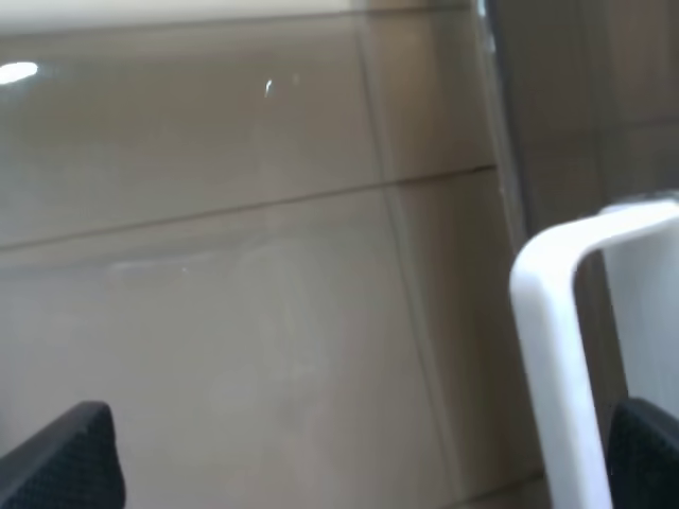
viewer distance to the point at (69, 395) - 22.5 centimeters.
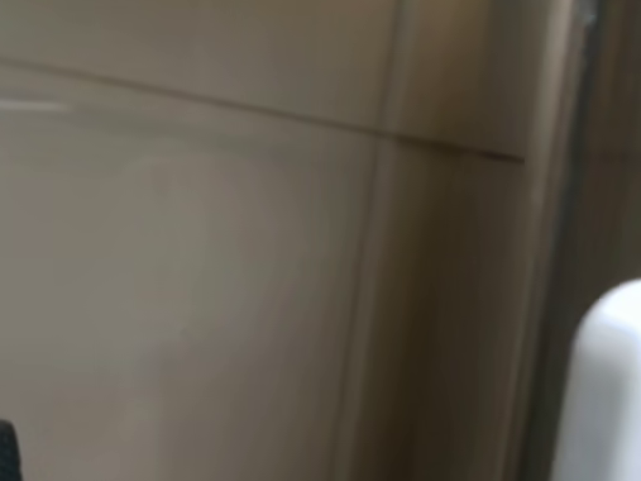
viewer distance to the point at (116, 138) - 21.2 centimeters.
